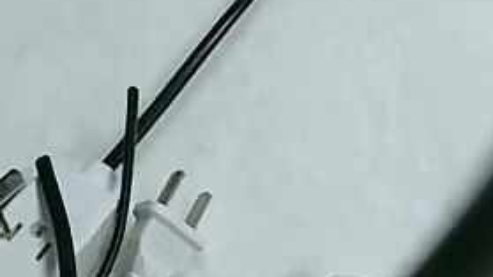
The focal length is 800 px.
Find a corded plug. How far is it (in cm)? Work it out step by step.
Pixel: (168, 244)
Opposite edges: (135, 233), (203, 247)
Size in the image = sqrt((203 - 135)**2 + (247 - 233)**2) = 69 px
Real size ~ 2.1 cm
Distance from the camera = focal length * real size / size in the image = 800 * 2.1 / 69 = 24.3 cm
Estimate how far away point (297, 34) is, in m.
0.288
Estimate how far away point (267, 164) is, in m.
0.264
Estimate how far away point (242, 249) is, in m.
0.250
